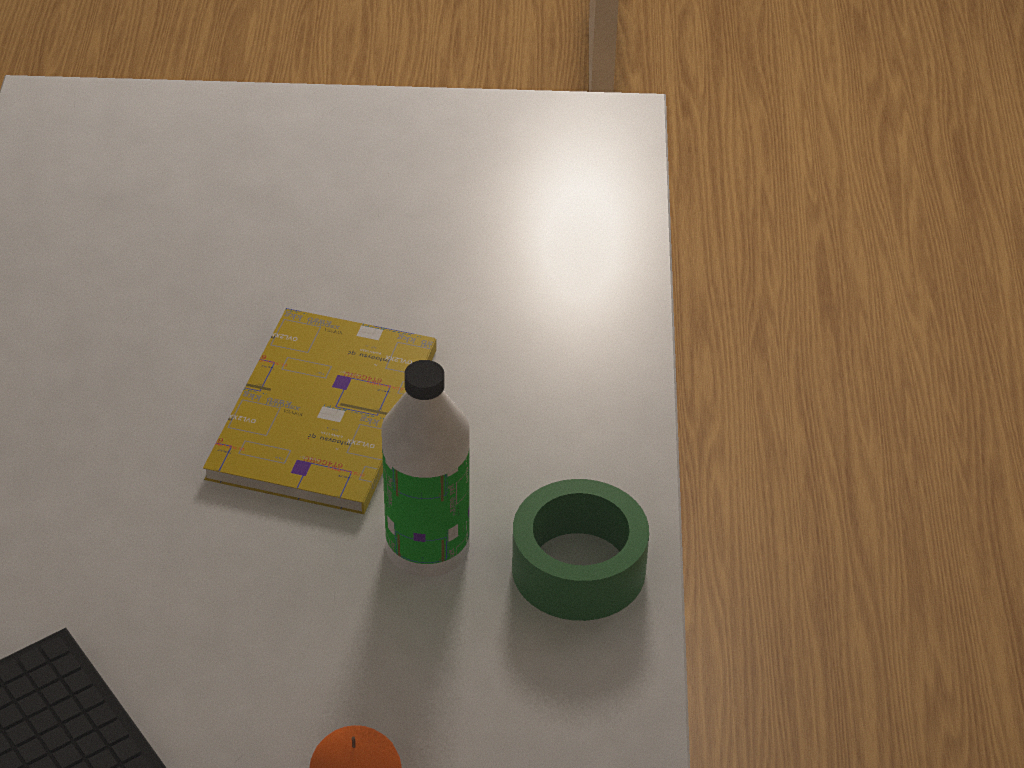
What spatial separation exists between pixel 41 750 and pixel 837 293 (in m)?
1.638

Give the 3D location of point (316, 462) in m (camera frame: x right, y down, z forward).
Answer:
(-0.162, 0.065, 1.803)

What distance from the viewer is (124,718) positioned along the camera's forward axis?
161.5cm

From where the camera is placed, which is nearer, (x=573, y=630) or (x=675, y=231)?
(x=573, y=630)

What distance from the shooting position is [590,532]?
5.801 feet

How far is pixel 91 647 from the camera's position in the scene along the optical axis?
1680 millimetres

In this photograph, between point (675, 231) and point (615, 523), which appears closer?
point (615, 523)

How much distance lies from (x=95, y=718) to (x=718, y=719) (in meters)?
1.010

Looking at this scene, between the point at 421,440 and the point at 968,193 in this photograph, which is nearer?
the point at 421,440

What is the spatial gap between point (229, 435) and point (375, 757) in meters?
0.386

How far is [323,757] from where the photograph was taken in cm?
154.2

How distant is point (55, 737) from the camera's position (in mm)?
1598

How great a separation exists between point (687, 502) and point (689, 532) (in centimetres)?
5.0

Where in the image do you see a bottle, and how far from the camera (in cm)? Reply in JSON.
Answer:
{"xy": [426, 475], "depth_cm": 165.4}

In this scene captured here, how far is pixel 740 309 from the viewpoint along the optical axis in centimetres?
294.6

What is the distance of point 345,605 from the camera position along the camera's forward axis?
67.45 inches

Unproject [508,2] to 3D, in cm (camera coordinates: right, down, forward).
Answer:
(-0.6, -60.4, 345.5)

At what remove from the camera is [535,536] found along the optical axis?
1.738 meters
